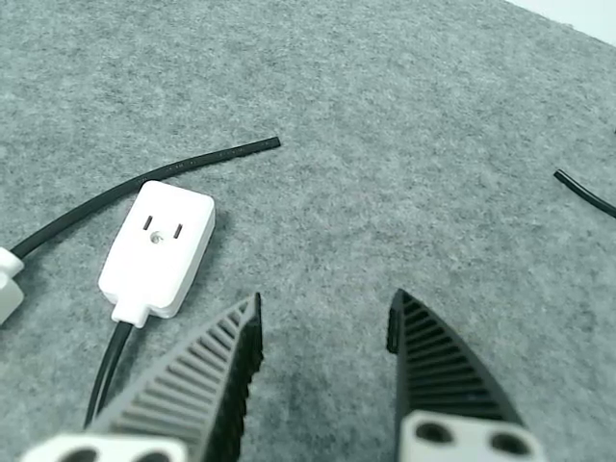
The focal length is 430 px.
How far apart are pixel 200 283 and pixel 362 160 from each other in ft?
0.343

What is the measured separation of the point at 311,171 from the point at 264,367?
0.320ft

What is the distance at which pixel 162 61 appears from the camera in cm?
23.7

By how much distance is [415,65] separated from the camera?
0.893 ft

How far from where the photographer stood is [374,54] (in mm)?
271

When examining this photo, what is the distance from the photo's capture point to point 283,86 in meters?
0.243

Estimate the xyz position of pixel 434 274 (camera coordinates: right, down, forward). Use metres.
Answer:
(0.059, 0.019, 0.197)

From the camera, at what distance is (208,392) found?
8.8cm

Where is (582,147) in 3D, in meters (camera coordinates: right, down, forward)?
(0.167, -0.051, 0.262)

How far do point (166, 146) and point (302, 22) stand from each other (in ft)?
0.430

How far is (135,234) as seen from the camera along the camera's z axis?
0.528ft

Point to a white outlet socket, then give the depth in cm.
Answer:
[159,249], 16.0 cm

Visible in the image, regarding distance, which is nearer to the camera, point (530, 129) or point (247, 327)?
point (247, 327)

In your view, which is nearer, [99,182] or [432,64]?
[99,182]

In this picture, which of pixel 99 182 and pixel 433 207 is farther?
pixel 433 207

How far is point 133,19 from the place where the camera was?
0.819ft

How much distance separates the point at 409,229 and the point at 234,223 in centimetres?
8.3

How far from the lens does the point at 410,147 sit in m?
0.235
